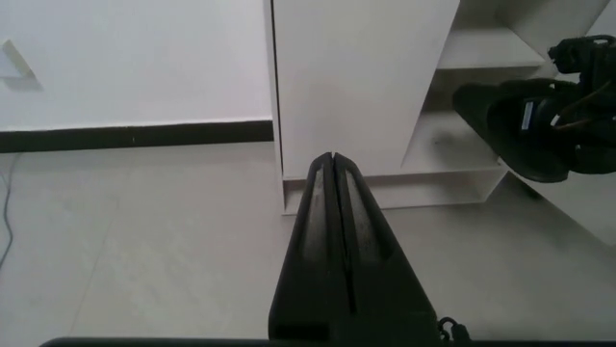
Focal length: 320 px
The scene depth at the surface at <270, 158> is 70.6 centimeters.
The scene depth at the black slippers at <525, 130> is 33.2 centimeters.
The scene depth at the surface at <87, 129> is 65.7 centimeters.
The scene depth at the surface at <142, 53> is 56.6 centimeters.
The scene depth at the surface at <356, 133> is 47.4 centimeters.
The scene depth at the surface at <254, 321> is 50.4 centimeters.
Measured from the camera, the surface at <404, 181> is 65.7 centimeters away.
